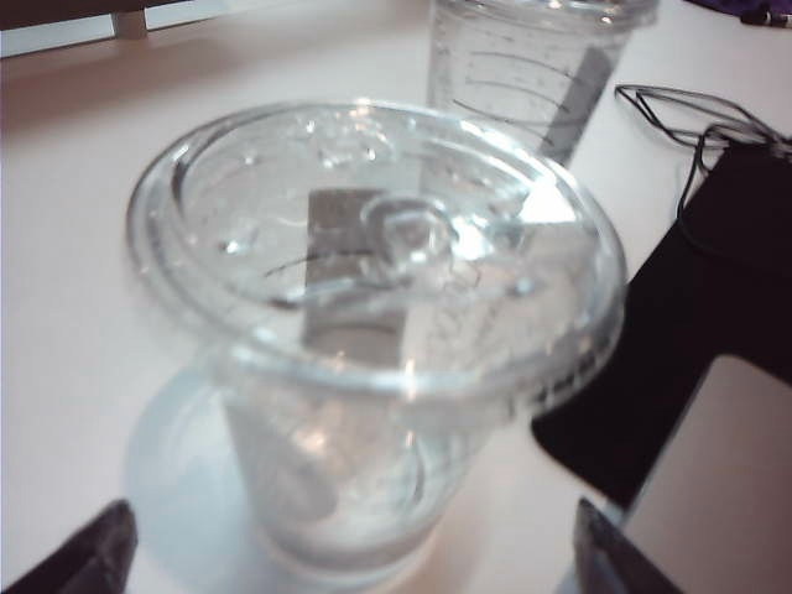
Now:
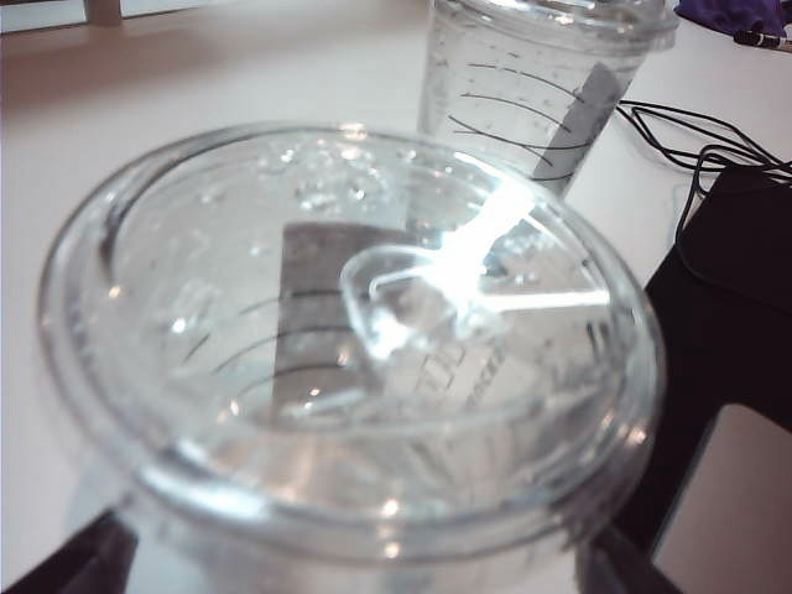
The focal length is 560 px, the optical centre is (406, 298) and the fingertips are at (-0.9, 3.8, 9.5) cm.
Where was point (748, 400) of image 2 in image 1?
[738, 350]
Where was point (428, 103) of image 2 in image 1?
[434, 92]
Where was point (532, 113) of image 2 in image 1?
[529, 94]
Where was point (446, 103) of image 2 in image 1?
[450, 89]
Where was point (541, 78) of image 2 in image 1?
[534, 60]
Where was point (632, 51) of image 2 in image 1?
[618, 29]
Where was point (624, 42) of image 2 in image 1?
[610, 21]
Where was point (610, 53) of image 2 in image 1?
[597, 32]
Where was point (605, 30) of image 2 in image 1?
[593, 11]
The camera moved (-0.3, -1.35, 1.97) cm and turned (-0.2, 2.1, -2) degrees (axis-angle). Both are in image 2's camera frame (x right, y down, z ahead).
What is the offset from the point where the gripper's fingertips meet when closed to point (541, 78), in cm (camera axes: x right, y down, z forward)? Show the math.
Match in image 1: (534, 60)
Lens distortion: small
With the camera's turn undone = (534, 60) rotated by (0.2, -2.1, 2) degrees = (521, 64)
Shift in x = 521 - 541 = -20 px
Pixels from centre = 521 - 406 = 115 px
Depth = (focal length * move right - pixels from centre * move ahead) / shift = (560 * (-0.3) - 115 * 1.97) / (-20) = (-168 - 226.55) / (-20) = -394.55 / (-20) = 19.7 cm
Right of the camera = (x - centre x) * depth / focal length = (541 - 406) * 19.7 / 560 = 4.7 cm
Down from the camera = (y - centre y) * depth / focal length = (78 - 298) * 19.7 / 560 = -7.7 cm
From the fingertips = (right, down, depth) - fingertips = (4.7, -7.7, 19.7) - (-0.9, 3.8, 9.5) = (5.6, -11.5, 10.2) cm
Would closing now pinch that exact spot? no
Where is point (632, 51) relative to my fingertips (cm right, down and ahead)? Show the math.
Match in image 1: (618, 29)
Lens distortion: small
With the camera's turn undone = (618, 29) rotated by (0.2, -2.1, 2) degrees = (604, 37)
Shift in x = 604 - 632 = -28 px
Pixels from centre = 604 - 406 = 198 px
Depth = (focal length * move right - pixels from centre * move ahead) / shift = (560 * (-0.3) - 198 * 1.97) / (-28) = (-168 - 390.06) / (-28) = -558.06 / (-28) = 19.9 cm
Right of the camera = (x - centre x) * depth / focal length = (632 - 406) * 19.9 / 560 = 8.0 cm
Down from the camera = (y - centre y) * depth / focal length = (51 - 298) * 19.9 / 560 = -8.8 cm
From the fingertips = (right, down, depth) - fingertips = (8.0, -8.8, 19.9) - (-0.9, 3.8, 9.5) = (8.9, -12.6, 10.4) cm
Would closing now pinch that exact spot? no
